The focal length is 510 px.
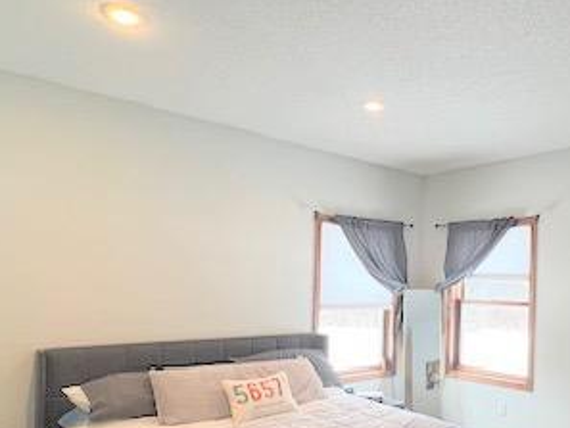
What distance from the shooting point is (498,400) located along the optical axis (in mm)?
4081

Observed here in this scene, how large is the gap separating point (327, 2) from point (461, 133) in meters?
1.87

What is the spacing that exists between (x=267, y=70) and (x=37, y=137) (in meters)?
1.47

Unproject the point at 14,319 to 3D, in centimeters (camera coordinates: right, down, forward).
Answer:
(-149, 65, 335)

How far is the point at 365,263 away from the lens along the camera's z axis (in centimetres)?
463

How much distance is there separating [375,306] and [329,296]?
528 millimetres

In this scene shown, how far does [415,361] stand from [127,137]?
2.94m

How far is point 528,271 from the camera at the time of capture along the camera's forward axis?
404cm

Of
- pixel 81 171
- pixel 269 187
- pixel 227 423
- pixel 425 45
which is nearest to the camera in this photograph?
pixel 425 45

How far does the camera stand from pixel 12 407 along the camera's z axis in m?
3.28

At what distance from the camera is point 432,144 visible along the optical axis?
4094 mm

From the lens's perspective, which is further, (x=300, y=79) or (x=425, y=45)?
(x=300, y=79)

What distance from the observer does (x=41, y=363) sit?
3309 mm

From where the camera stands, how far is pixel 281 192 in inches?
171

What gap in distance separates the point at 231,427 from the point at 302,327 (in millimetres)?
1446

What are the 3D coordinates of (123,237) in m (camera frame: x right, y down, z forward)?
(-0.98, 0.19, 3.70)

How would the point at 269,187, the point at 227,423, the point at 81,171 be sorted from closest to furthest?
the point at 227,423 < the point at 81,171 < the point at 269,187

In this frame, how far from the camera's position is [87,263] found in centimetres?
357

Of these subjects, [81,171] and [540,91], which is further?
[81,171]

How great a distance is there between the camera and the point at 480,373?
4390mm

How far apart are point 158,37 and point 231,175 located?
146cm

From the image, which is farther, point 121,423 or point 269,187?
point 269,187

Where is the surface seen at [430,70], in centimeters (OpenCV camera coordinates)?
(80, -76, 275)
